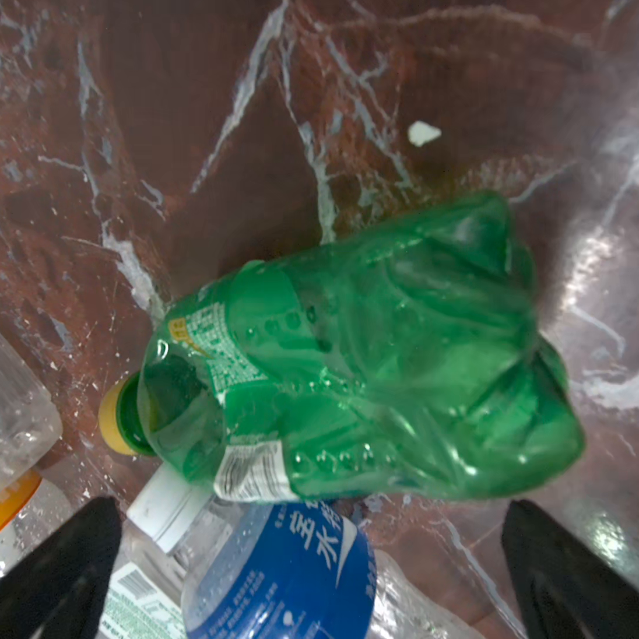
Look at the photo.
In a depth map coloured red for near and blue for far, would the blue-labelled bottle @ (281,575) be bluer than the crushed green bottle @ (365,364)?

yes

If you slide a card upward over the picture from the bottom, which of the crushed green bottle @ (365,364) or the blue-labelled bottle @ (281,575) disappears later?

the crushed green bottle

